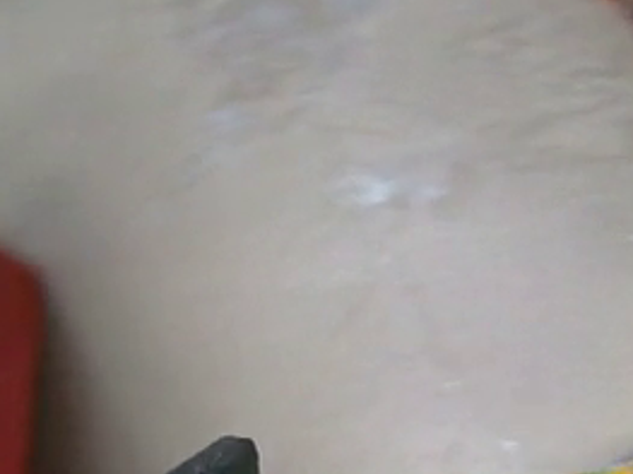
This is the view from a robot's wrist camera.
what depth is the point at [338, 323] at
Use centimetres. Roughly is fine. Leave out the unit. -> 34
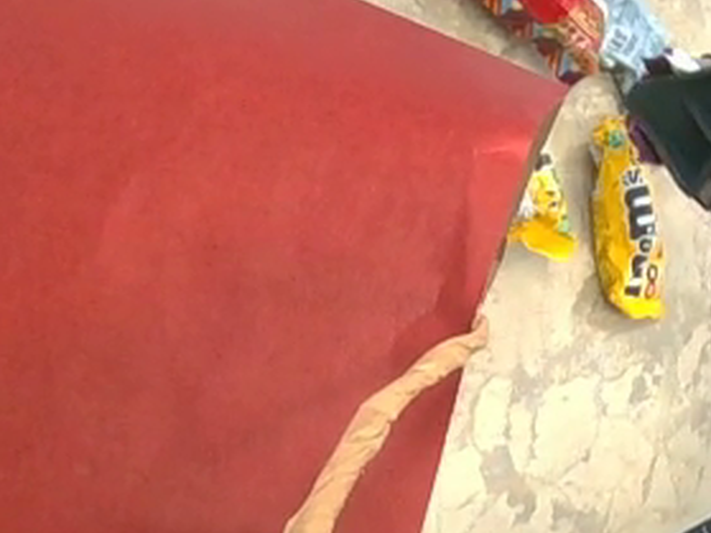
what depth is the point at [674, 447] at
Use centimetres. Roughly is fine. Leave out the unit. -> 62
